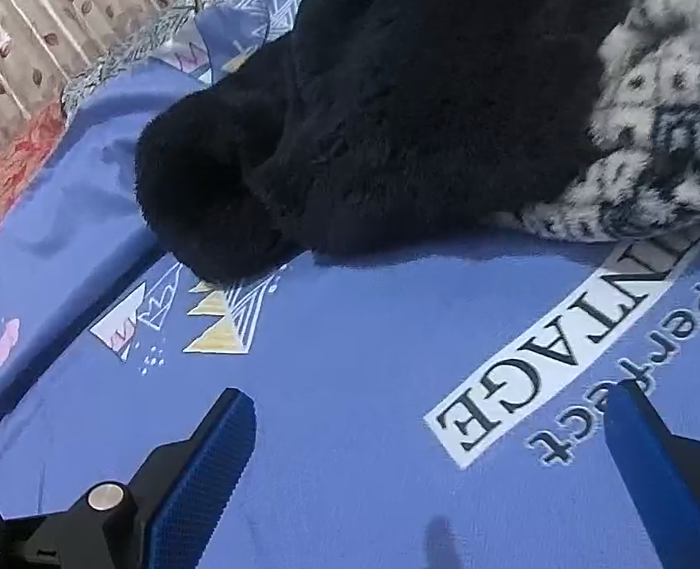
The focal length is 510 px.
Between pixel (499, 293) and pixel (151, 154), the nearer to the camera turns out to be pixel (499, 293).
In camera coordinates, pixel (178, 250) has a depth of four hundred three millimetres.
Of the two, pixel (556, 146) and pixel (118, 93), the farther is pixel (118, 93).
The vector from pixel (118, 93) to pixel (370, 165) has a length of four hundred four millimetres.
